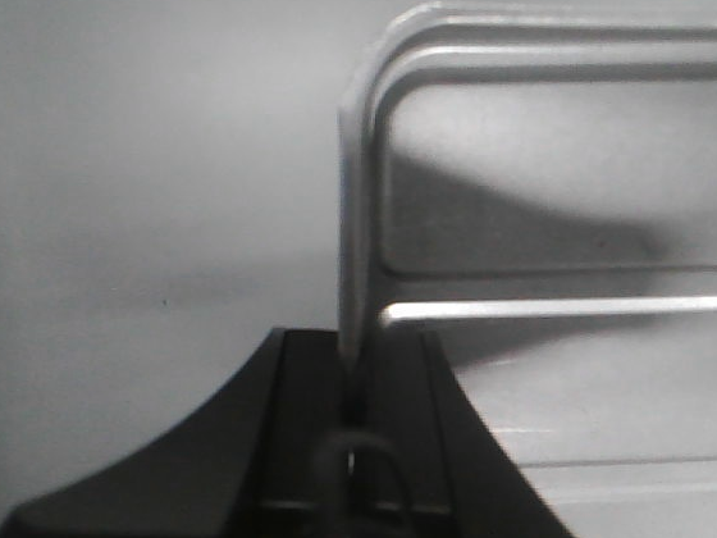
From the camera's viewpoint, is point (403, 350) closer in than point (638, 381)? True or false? true
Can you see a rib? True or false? true
